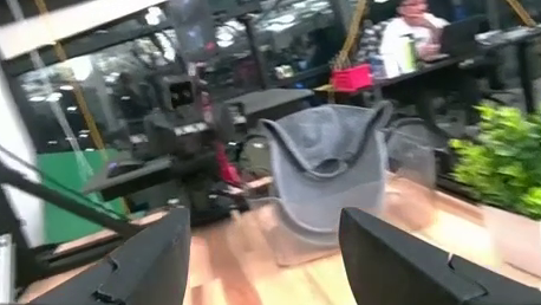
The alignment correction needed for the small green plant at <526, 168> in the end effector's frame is 23.9 centimetres right and 6.7 centimetres down.
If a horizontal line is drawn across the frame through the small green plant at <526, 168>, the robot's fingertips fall below it.
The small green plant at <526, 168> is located 32.3 centimetres from the end effector's fingertips.
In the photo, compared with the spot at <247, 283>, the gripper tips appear higher.
